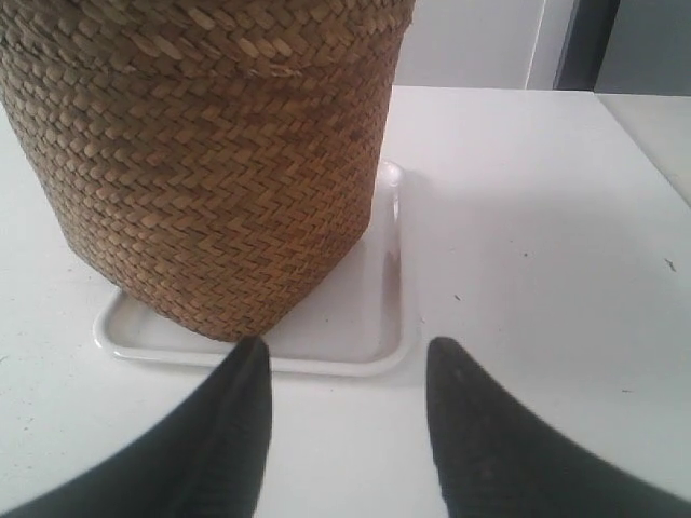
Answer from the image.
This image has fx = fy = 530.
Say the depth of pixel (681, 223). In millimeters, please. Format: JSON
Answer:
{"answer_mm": 455}
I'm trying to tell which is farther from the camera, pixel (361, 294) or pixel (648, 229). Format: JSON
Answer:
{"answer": "pixel (648, 229)"}
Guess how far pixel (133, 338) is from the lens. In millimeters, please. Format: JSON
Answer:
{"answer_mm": 338}
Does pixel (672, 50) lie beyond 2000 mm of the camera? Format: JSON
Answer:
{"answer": false}
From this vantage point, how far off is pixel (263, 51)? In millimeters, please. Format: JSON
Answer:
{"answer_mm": 200}
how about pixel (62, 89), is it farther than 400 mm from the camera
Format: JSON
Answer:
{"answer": false}
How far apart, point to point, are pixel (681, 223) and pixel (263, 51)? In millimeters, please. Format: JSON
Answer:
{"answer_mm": 410}
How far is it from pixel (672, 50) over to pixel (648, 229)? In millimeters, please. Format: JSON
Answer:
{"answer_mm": 709}
